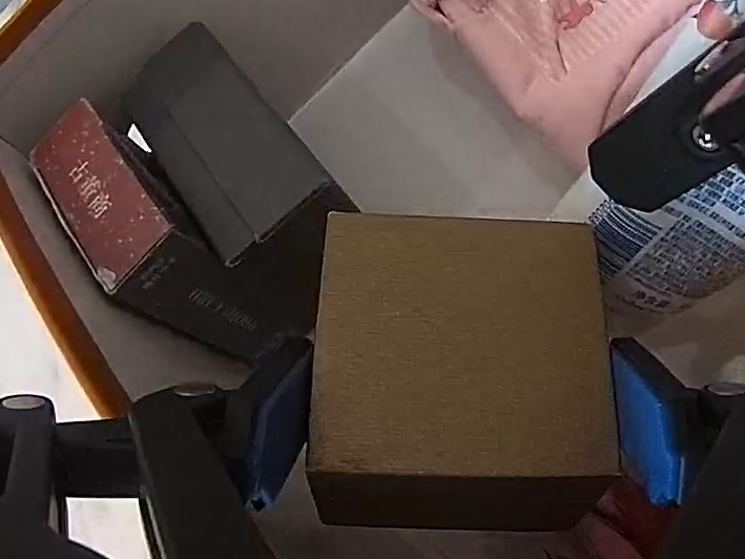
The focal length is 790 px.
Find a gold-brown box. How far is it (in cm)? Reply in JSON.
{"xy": [463, 361], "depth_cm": 13.7}
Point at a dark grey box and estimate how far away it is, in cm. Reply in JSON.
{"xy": [222, 141], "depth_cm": 19.3}
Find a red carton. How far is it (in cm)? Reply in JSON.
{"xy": [101, 193], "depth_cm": 17.8}
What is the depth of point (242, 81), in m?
0.201
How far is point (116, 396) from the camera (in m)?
0.130
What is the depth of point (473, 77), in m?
0.270
